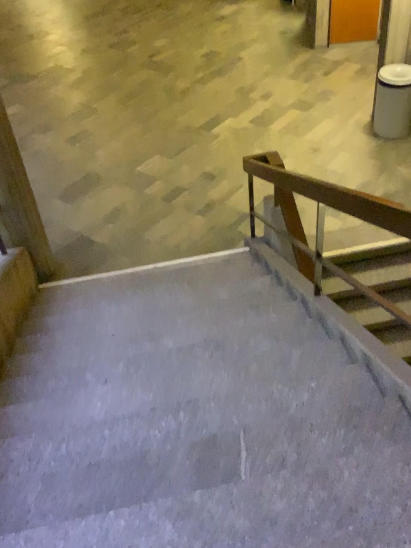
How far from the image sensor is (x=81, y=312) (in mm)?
4412

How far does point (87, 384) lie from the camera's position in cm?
326

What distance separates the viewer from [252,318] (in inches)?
149

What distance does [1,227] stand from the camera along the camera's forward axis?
16.5 feet

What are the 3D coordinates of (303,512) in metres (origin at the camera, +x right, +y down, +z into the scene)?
(0.33, 0.79, 2.01)

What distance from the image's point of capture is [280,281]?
14.5ft

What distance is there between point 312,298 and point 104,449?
183 centimetres

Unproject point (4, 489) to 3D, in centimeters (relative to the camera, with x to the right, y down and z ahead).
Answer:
(-79, 84, 243)

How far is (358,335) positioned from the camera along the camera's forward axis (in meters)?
3.01

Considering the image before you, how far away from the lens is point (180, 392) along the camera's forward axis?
2981mm

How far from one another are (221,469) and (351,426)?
57cm

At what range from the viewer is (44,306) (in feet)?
15.3

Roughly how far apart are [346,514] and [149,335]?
2029mm

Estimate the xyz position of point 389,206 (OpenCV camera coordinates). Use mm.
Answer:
(756, -275, 2459)

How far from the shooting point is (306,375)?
2941 millimetres
